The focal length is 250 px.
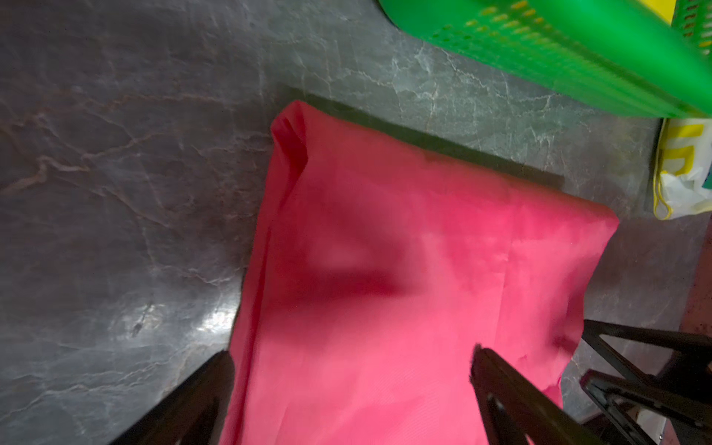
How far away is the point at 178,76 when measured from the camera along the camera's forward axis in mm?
109

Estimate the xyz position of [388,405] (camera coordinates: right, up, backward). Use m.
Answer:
(0.019, -0.095, -0.136)

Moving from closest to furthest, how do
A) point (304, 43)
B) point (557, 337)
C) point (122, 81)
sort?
point (122, 81)
point (304, 43)
point (557, 337)

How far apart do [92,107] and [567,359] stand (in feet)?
1.14

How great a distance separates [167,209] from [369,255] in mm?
96

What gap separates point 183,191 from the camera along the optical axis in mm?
117

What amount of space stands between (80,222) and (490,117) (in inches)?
9.65

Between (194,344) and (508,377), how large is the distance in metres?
0.14

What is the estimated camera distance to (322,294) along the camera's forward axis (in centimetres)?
11.7

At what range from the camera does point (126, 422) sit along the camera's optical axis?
4.76 inches

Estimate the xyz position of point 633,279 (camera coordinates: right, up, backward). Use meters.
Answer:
(0.385, -0.075, -0.342)

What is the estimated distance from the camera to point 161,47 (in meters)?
0.11

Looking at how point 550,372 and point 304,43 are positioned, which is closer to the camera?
point 304,43

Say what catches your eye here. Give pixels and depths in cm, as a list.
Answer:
- basket [540, 50]: 12.5 cm
- raincoat [384, 269]: 12.2 cm

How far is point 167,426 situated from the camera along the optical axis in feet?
0.21

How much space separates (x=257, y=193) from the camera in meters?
0.13

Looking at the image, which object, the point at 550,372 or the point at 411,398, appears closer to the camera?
the point at 411,398

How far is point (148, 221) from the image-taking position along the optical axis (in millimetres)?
113
